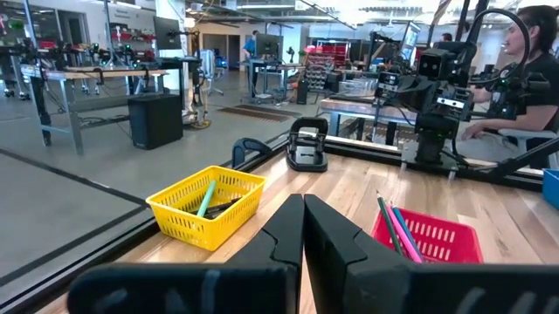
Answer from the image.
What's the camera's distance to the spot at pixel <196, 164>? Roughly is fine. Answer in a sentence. The estimated depth of the spot at pixel <196, 164> from the camera is 2.9 m.
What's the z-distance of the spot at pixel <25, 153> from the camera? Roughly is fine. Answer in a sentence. As far as I can tell, the spot at pixel <25, 153> is 2.9 m from the camera.
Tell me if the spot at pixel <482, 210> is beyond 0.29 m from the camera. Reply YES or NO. YES
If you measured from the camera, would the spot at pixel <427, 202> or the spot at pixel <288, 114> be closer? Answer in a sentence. Of the two, the spot at pixel <427, 202> and the spot at pixel <288, 114>, the one nearest the camera is the spot at pixel <427, 202>.
